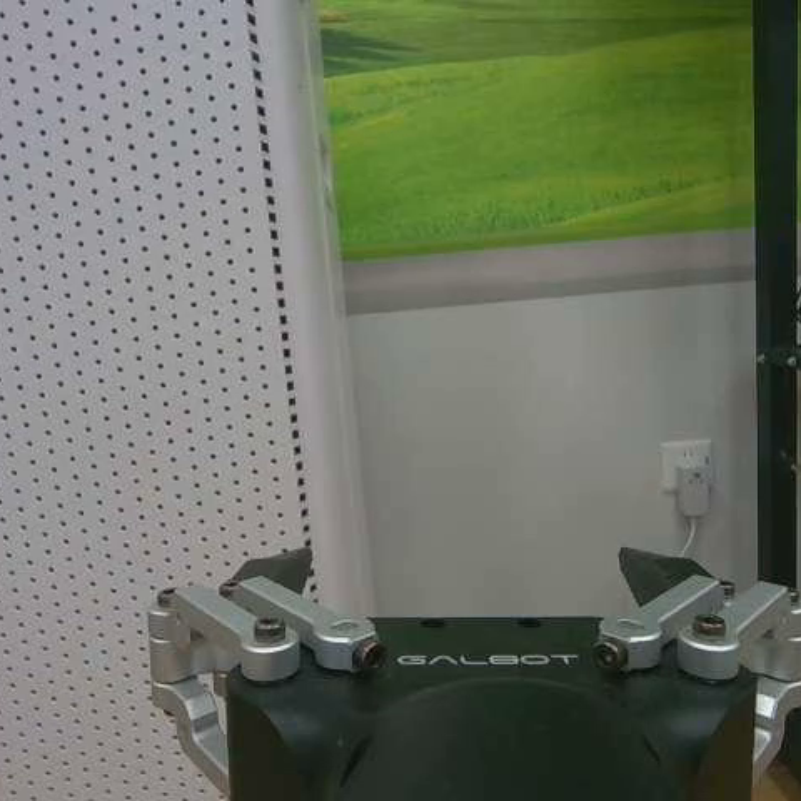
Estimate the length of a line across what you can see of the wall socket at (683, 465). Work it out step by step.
Physical size ≈ 8.2 cm
Edge pixels: (661, 465), (711, 465)
Apparent size = 711 - 661 = 50 px
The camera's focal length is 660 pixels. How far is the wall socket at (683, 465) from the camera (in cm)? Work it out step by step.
Depth = focal length · physical size / apparent size = 660 · 8.2 / 50 = 108.2 cm
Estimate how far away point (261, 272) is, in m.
0.54
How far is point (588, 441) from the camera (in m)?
1.10
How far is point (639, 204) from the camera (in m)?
1.04
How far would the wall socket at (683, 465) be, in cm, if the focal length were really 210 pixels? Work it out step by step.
Depth = focal length · physical size / apparent size = 210 · 8.2 / 50 = 34.4 cm
